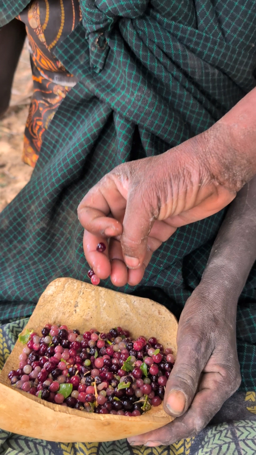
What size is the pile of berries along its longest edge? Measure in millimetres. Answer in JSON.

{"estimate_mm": 155}

